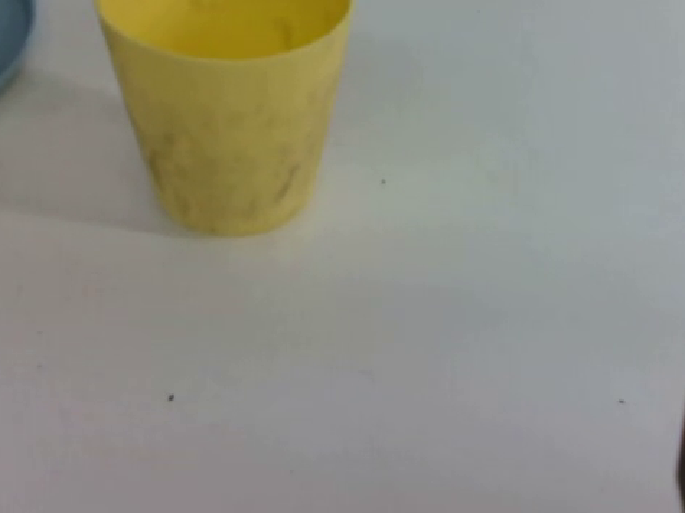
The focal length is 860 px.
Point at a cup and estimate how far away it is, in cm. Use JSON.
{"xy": [225, 84], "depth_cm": 24.8}
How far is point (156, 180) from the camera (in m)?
0.30
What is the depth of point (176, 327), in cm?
27.7
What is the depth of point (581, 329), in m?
0.29
